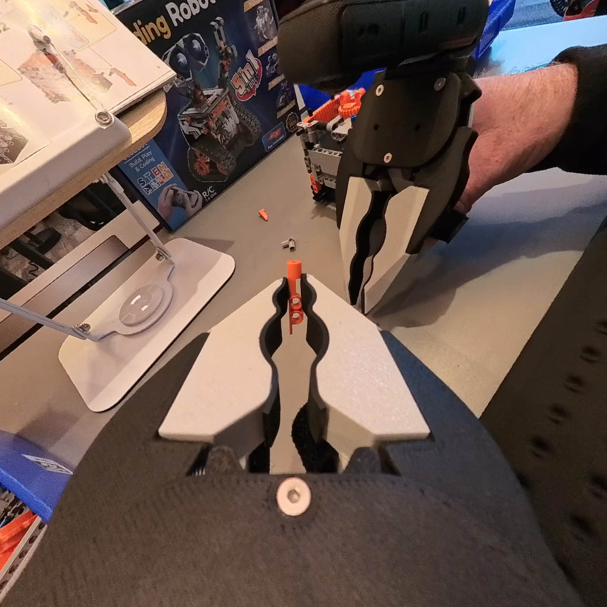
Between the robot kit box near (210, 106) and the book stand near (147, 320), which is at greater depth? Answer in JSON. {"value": "robot kit box"}
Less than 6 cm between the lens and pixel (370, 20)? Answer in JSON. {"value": false}
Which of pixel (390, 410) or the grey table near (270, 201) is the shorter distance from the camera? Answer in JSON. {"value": "pixel (390, 410)"}
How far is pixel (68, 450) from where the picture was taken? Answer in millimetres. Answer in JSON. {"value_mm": 255}
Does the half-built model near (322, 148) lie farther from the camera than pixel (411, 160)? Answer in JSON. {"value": true}
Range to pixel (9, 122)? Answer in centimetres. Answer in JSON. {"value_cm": 19.6}
